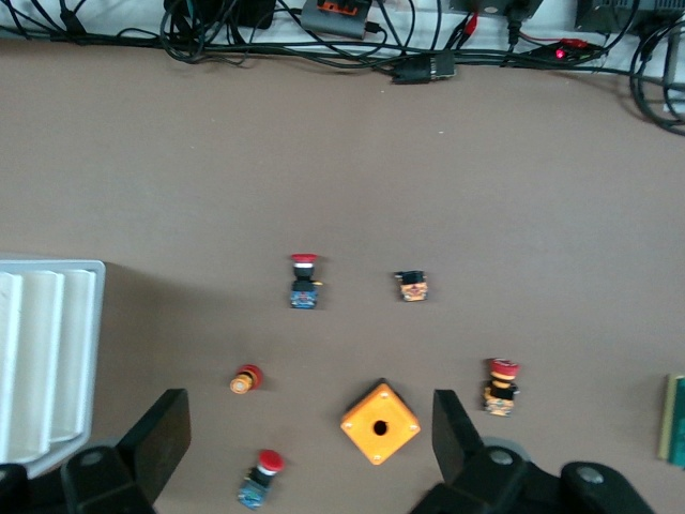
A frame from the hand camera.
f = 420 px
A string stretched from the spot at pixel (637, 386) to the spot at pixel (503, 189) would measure 342 millimetres.
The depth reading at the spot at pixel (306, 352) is 623 millimetres.
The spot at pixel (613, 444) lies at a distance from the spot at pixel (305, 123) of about 650 millimetres.
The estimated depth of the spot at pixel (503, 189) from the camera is 602 millimetres.
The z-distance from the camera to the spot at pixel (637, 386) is 590 millimetres.
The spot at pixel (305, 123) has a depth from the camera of 621 millimetres.
